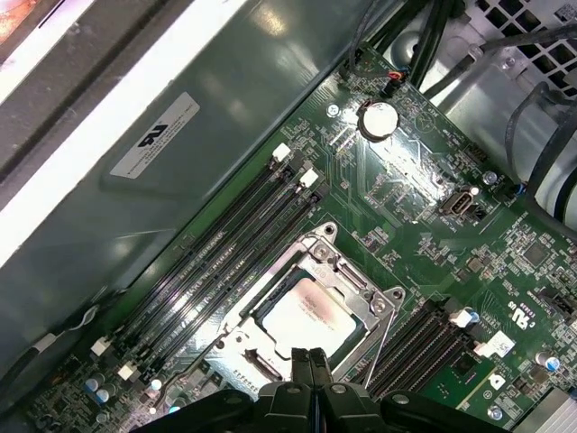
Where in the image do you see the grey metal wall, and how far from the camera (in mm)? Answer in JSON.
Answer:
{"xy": [242, 98], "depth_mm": 133}

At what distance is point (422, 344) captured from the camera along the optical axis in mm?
207

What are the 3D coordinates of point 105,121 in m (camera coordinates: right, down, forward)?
(-0.032, -0.017, 0.062)

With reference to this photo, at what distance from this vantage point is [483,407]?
0.697 ft

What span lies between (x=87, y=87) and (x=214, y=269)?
0.518 feet

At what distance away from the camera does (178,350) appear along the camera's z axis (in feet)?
0.696

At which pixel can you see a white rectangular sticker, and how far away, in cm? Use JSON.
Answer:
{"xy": [154, 136], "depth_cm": 9.8}

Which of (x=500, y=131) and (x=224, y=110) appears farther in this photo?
(x=500, y=131)

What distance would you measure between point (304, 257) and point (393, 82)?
110 mm

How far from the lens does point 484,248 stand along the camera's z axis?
211 millimetres

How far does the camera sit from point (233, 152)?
0.184 metres

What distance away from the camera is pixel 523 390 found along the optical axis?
0.691 ft

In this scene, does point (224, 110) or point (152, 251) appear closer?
point (224, 110)

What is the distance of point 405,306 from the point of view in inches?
8.33

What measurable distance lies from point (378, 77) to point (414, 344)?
0.158m

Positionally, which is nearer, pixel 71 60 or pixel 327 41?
pixel 71 60

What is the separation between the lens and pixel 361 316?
8.06 inches

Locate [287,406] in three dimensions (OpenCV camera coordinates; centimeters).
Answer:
(0.0, 5.1, 9.8)

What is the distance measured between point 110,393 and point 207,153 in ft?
0.530
